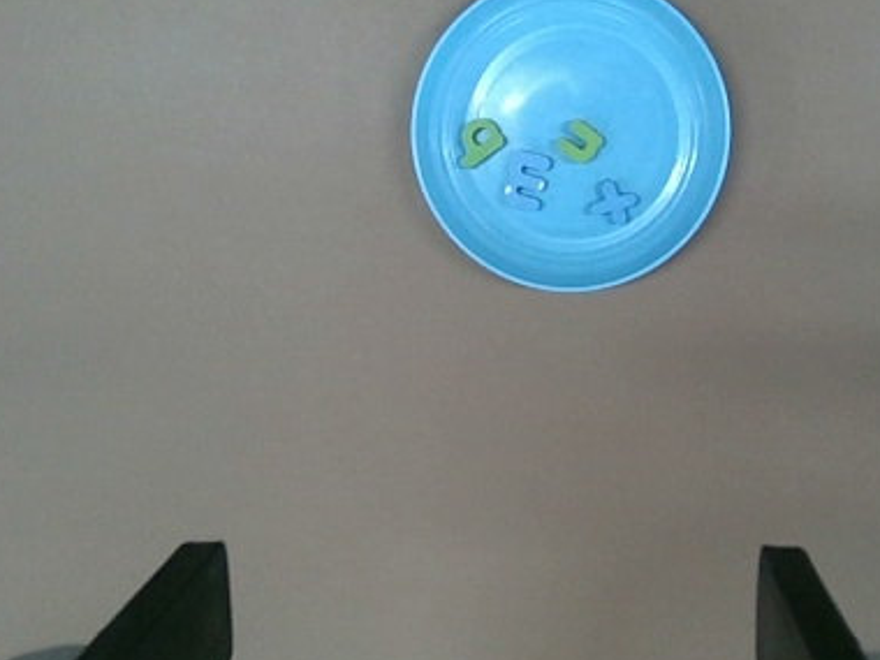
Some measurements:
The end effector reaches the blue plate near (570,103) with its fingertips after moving 2.3 cm right, 12.5 cm up and 42.5 cm forward.
